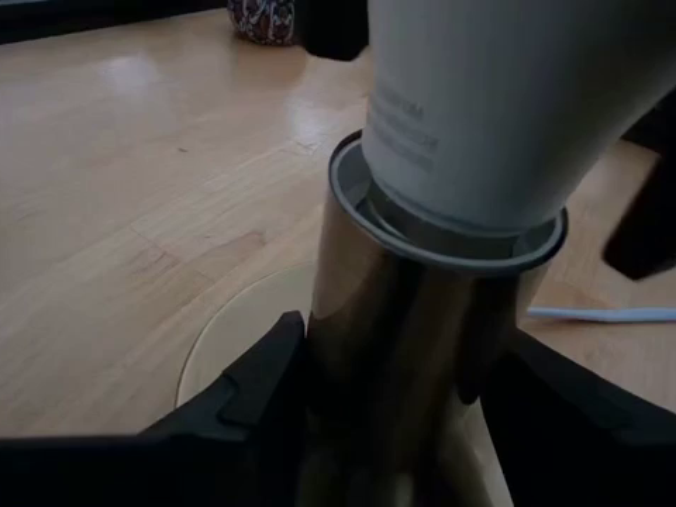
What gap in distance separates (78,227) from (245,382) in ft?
0.397

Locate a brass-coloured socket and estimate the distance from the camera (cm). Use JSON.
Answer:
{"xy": [392, 324], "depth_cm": 6.9}

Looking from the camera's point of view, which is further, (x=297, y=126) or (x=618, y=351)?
(x=297, y=126)

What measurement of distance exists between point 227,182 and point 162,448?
0.169 metres

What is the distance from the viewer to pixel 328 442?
0.097 metres

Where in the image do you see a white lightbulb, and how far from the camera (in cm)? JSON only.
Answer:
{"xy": [492, 97], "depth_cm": 4.8}

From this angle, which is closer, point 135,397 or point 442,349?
point 442,349

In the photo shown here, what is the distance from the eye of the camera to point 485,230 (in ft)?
0.200

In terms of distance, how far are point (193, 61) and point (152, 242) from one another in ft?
0.557

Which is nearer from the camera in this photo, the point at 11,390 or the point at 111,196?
the point at 11,390

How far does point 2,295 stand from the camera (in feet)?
0.453

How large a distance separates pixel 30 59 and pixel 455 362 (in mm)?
296

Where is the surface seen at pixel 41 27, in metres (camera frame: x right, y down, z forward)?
(-0.196, -0.150, 0.307)

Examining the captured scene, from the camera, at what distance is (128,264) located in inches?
6.04

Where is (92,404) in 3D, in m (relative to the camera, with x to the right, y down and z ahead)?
(-0.063, 0.039, 0.119)

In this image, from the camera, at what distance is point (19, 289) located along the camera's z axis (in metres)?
0.140

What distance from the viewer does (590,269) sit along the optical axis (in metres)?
0.190

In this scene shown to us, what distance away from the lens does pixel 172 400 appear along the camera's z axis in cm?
12.2

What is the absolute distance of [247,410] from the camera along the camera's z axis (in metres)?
0.064
